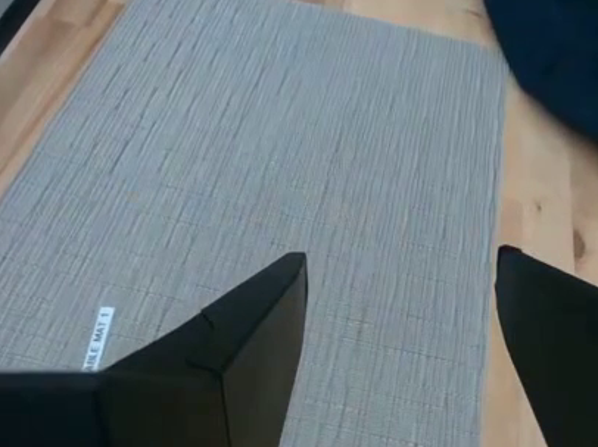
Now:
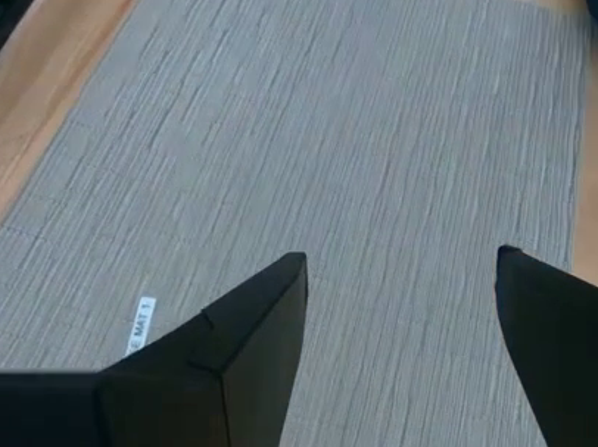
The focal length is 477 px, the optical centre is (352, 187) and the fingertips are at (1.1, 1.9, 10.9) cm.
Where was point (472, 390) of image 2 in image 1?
[403, 377]
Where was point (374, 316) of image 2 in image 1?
[315, 317]
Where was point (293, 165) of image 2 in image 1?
[241, 186]
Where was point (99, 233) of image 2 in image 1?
[62, 251]
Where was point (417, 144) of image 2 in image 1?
[353, 164]
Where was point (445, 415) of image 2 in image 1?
[379, 400]
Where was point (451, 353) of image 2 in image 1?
[384, 347]
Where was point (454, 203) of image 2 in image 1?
[386, 215]
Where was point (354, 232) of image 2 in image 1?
[296, 243]
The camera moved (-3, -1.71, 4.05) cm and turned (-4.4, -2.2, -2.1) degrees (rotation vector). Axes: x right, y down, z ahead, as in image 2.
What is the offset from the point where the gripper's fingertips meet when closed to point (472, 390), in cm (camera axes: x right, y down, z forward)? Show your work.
Same point in image 1: (403, 377)
Lens distortion: small
With the camera's turn undone = (403, 377) rotated by (4.4, 2.2, 2.1) degrees = (414, 338)
Disparity in x = 414 - 472 = -58 px
Pixels from centre = 414 - 352 = 62 px
Depth = (focal length · move right - pixels from centre · move ahead) / disparity = (477 · (-3) - 62 · 4.05) / (-58) = (-1431 - 251.1) / (-58) = -1682.1 / (-58) = 29.0 cm
Right of the camera = (x - centre x) · depth / focal length = (472 - 352) · 29.0 / 477 = 7.3 cm
Down from the camera = (y - centre y) · depth / focal length = (390 - 187) · 29.0 / 477 = 12.3 cm
From the fingertips = (right, down, depth) - fingertips = (7.3, 12.3, 29.0) - (1.1, 1.9, 10.9) = (6.2, 10.4, 18.1) cm
Between the fingers? no
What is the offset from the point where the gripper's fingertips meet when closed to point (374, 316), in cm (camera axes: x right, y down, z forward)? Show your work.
Same point in image 1: (315, 317)
Lens distortion: small
With the camera's turn undone = (315, 317) rotated by (4.4, 2.2, 2.1) degrees = (330, 277)
Disparity in x = 330 - 374 = -44 px
Pixels from centre = 330 - 352 = -22 px
Depth = (focal length · move right - pixels from centre · move ahead) / disparity = (477 · (-3) - (-22) · 4.05) / (-44) = (-1431 - (-89.1)) / (-44) = -1341.9 / (-44) = 30.5 cm
Right of the camera = (x - centre x) · depth / focal length = (374 - 352) · 30.5 / 477 = 1.4 cm
Down from the camera = (y - centre y) · depth / focal length = (316 - 187) · 30.5 / 477 = 8.2 cm
From the fingertips = (right, down, depth) - fingertips = (1.4, 8.2, 30.5) - (1.1, 1.9, 10.9) = (0.3, 6.3, 19.6) cm
Between the fingers? no
